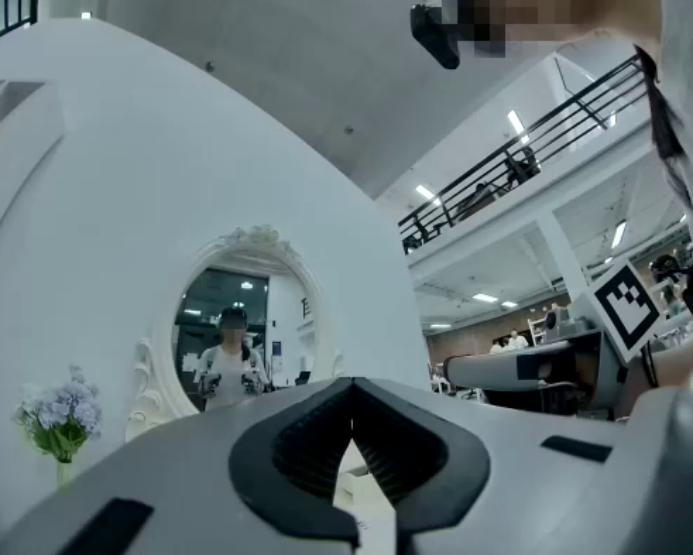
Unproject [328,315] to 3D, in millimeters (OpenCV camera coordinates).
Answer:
(-66, 137, 755)

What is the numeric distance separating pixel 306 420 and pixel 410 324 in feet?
3.56

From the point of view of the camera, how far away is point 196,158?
67.7 cm

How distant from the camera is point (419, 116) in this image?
10.363 ft

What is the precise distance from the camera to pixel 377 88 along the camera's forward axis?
9.200 feet

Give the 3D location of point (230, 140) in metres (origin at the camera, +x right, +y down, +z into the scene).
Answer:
(-0.544, -0.637, 0.817)

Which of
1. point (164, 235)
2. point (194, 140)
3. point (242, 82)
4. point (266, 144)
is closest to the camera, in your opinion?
point (164, 235)

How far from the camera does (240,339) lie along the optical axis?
604 millimetres

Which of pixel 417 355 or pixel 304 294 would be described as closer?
pixel 304 294

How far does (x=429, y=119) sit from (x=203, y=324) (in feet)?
14.56

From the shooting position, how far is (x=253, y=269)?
27.80 inches

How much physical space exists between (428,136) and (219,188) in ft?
13.68

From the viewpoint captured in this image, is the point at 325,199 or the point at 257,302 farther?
the point at 325,199

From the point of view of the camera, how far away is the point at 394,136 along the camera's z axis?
3537 millimetres

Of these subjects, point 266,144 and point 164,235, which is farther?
point 266,144

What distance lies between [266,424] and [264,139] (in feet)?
4.12

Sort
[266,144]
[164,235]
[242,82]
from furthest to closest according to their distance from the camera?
[242,82] > [266,144] > [164,235]

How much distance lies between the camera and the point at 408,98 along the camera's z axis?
290.2 cm

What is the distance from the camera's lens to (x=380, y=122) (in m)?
3.33

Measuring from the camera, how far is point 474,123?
10.185 ft

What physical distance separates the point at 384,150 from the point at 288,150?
3491mm

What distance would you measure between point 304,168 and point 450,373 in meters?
1.16

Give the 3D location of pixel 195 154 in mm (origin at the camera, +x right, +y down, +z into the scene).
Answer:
(-612, -492, 679)
